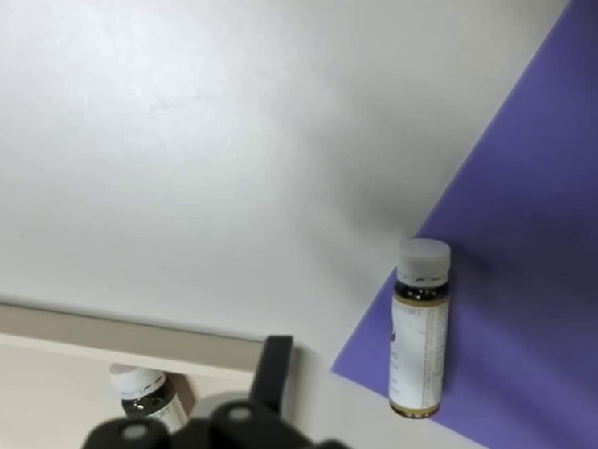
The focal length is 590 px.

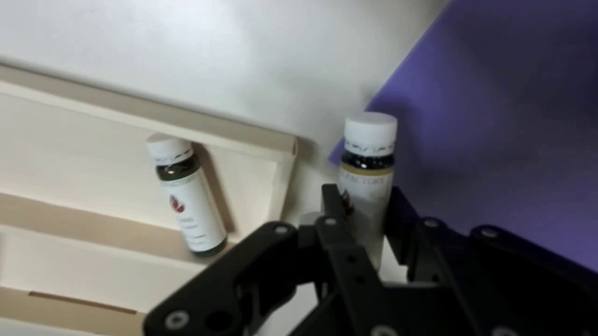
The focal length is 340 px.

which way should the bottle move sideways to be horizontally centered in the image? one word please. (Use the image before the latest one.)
Left.
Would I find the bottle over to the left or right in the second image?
Left.
